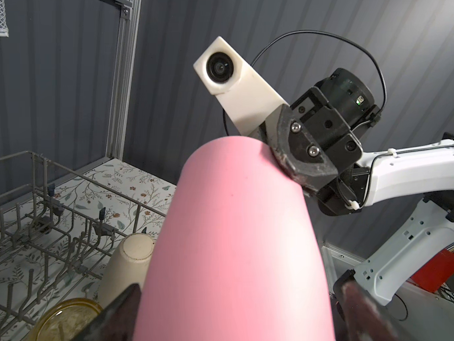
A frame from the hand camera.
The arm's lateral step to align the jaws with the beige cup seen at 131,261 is 15.6 centimetres left.
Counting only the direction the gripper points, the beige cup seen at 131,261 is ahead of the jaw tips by 16.8 centimetres.
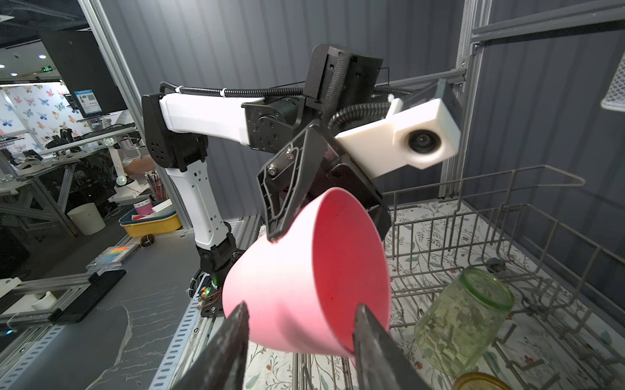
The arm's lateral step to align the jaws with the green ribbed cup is 22.0 centimetres right.
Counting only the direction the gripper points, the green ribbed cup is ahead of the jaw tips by 12.1 centimetres.
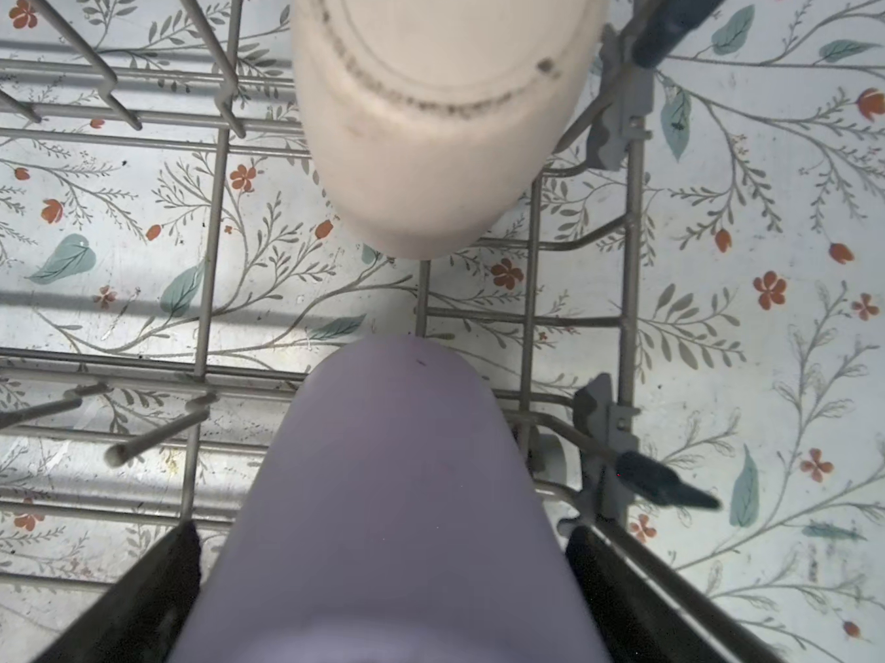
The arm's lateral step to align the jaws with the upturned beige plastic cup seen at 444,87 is 1.1 centimetres right.
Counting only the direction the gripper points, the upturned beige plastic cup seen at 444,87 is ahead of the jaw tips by 1.6 centimetres.
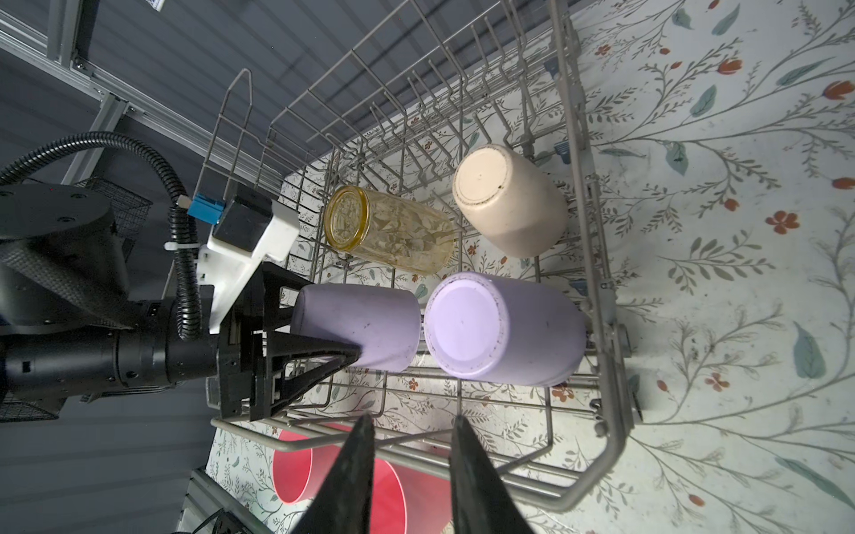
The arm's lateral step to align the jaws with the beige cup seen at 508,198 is 7.5 centimetres right.
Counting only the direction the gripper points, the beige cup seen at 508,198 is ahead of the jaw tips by 15.8 centimetres.
